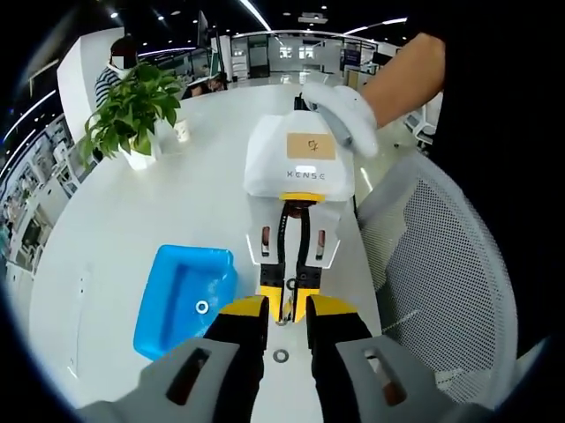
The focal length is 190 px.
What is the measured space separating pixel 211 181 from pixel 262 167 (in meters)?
0.36

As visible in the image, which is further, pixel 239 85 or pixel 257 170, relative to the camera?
pixel 239 85

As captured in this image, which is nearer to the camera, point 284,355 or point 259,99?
point 284,355

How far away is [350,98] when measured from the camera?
0.09 metres

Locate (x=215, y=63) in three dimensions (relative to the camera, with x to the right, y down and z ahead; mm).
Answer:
(-657, -1384, 1238)

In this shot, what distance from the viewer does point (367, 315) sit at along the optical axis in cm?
20.8

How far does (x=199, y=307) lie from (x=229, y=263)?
0.285 feet

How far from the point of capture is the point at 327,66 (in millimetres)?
4444

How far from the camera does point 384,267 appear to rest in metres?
0.26

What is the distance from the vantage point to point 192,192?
38.6cm

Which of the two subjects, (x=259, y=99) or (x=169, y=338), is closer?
(x=169, y=338)

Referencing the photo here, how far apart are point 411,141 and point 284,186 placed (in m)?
3.02

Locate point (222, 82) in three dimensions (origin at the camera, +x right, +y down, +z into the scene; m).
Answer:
(-0.620, -1.270, 1.429)

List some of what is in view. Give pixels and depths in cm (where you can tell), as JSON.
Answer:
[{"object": "white mesh chair", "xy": [440, 264]}, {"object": "washer", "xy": [281, 357], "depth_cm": 17.8}]

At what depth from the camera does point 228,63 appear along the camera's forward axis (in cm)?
423.1

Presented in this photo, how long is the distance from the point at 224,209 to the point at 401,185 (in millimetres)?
320

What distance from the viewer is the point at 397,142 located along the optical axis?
2126mm

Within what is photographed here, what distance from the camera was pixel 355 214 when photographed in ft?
1.12
